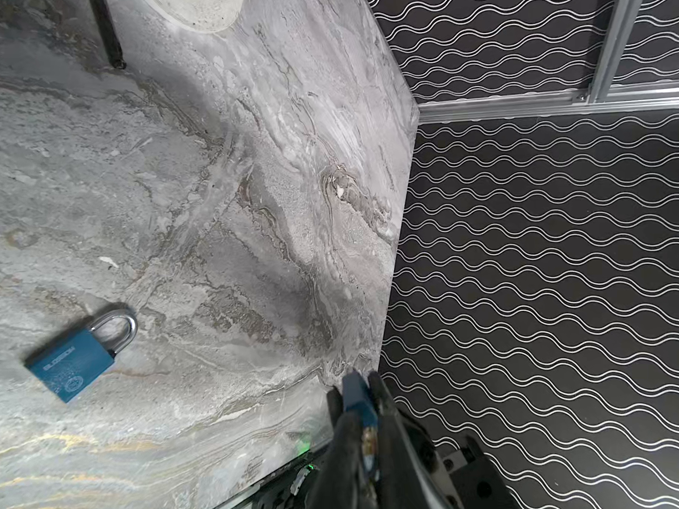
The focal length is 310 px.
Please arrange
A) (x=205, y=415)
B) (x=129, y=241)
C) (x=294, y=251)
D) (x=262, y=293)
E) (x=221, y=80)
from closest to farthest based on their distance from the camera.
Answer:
(x=129, y=241) → (x=221, y=80) → (x=205, y=415) → (x=262, y=293) → (x=294, y=251)

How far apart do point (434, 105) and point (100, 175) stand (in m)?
0.759

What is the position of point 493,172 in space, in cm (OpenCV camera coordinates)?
(37.7, -18.8, 72.0)

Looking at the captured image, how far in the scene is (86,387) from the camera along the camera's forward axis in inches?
10.42

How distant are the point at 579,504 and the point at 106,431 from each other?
28.00 inches

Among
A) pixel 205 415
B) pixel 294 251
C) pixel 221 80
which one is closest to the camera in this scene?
pixel 221 80

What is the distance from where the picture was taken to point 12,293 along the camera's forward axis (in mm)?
223

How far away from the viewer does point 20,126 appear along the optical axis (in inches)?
8.37

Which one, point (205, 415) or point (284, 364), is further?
point (284, 364)

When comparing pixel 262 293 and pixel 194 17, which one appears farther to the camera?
pixel 262 293

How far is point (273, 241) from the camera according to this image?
407mm

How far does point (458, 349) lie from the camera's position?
0.689 metres

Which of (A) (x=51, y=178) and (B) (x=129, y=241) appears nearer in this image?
(A) (x=51, y=178)

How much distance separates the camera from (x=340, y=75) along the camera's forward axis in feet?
1.582

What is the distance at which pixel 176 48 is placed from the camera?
11.03 inches

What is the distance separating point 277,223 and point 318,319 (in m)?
0.176

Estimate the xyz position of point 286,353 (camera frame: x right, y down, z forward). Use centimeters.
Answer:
(-7.2, 12.8, 45.7)

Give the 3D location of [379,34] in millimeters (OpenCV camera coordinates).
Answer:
(78, -390, 569)

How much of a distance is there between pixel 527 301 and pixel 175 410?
0.633 meters

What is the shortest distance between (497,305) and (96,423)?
0.662m

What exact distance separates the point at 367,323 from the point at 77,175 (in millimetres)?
527

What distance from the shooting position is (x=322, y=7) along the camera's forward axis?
0.429m

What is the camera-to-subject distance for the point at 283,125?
0.395 metres
